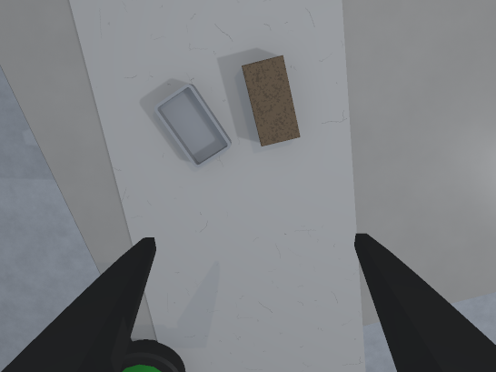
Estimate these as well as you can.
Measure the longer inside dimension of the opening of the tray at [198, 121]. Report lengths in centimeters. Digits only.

6.5

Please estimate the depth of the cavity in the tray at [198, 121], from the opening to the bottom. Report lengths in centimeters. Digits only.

1.0

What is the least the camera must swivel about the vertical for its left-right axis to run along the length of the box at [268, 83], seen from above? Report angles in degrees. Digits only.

76

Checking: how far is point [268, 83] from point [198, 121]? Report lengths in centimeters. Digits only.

7.7

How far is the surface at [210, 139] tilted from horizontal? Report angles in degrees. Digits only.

0

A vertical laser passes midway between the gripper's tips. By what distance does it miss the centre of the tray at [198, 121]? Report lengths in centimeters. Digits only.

5.9

